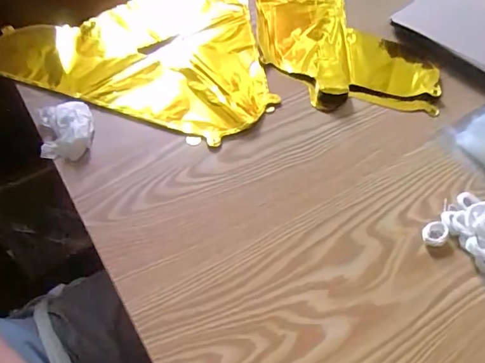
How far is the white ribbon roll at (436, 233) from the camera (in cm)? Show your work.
Opposite edges: (421, 234), (449, 234)
Actual span ≈ 2.9 cm
Span in pixels = 449 − 421 = 28 px
Focal length ≈ 450 px
Distance = focal length × actual span / span in pixels = 450 × 2.9 / 28 = 46.6 cm
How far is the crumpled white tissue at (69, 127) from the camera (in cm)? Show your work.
Opposite edges: (72, 101), (72, 161)
Actual span ≈ 7.0 cm
Span in pixels = 161 − 101 = 60 px
Distance = focal length × actual span / span in pixels = 450 × 7.0 / 60 = 52.5 cm
